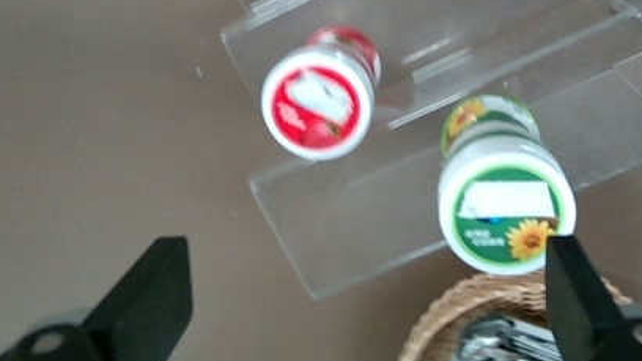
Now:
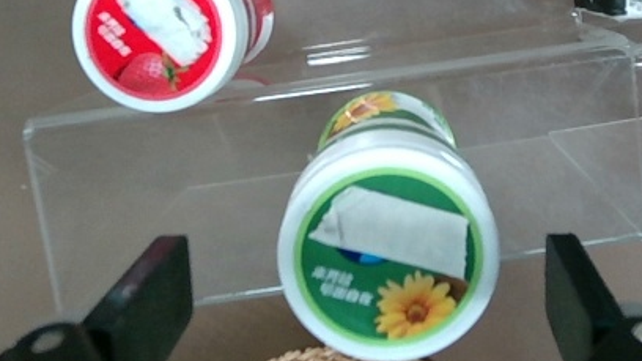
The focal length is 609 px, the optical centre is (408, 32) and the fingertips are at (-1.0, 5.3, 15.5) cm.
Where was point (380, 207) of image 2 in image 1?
[493, 190]
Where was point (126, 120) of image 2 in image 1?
[315, 165]
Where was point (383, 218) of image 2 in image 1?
[496, 195]
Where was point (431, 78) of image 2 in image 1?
[504, 77]
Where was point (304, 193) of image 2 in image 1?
[446, 191]
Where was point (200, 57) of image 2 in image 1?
[350, 117]
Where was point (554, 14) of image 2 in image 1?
out of view
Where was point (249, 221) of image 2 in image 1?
[412, 205]
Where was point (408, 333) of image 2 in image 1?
[531, 254]
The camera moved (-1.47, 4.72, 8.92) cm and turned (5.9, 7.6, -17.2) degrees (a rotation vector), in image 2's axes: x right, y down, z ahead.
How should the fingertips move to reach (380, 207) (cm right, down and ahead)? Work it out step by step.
In image 1: (493, 190)
Lens distortion: small
Without the rotation = (493, 190) rotated by (-5.9, -7.6, 17.2) degrees = (353, 264)
Parallax in y = 264 - 207 = 57 px
Pixels from centre = 264 - 32 = 232 px
Depth = (focal length * move down - pixels from centre * move ahead) / parallax = (609 * 4.72 - 232 * 8.92) / 57 = (2874.48 - 2069.44) / 57 = 805.04 / 57 = 14.1 cm
Right of the camera = (x - centre x) * depth / focal length = (380 - 408) * 14.1 / 609 = -0.6 cm
Down from the camera = (y - centre y) * depth / focal length = (207 - 32) * 14.1 / 609 = 4.1 cm
Offset = (right, down, depth) - fingertips = (-0.6, 4.1, 14.1) - (-1.0, 5.3, 15.5) = (0.4, -1.2, -1.4) cm
Is that point where the fingertips would close? maybe
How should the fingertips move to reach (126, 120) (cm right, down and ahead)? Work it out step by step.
In image 1: (315, 165)
Lens distortion: small
Without the rotation = (315, 165) rotated by (-5.9, -7.6, 17.2) degrees = (180, 189)
Parallax in y = 189 - 120 = 69 px
Pixels from centre = 189 - 32 = 157 px
Depth = (focal length * move down - pixels from centre * move ahead) / parallax = (609 * 4.72 - 157 * 8.92) / 69 = (2874.48 - 1400.44) / 69 = 1474.04 / 69 = 21.4 cm
Right of the camera = (x - centre x) * depth / focal length = (126 - 408) * 21.4 / 609 = -9.9 cm
Down from the camera = (y - centre y) * depth / focal length = (120 - 32) * 21.4 / 609 = 3.1 cm
Offset = (right, down, depth) - fingertips = (-9.9, 3.1, 21.4) - (-1.0, 5.3, 15.5) = (-8.9, -2.2, 5.9) cm
Is that point where the fingertips would close? no
